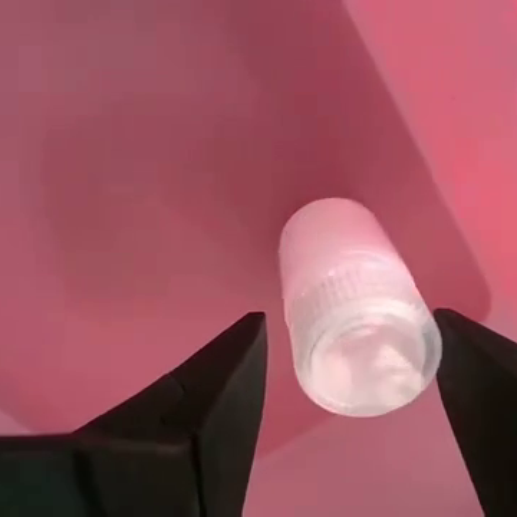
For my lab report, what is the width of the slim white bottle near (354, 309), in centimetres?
2.9 cm
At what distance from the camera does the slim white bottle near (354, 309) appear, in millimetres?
94 mm
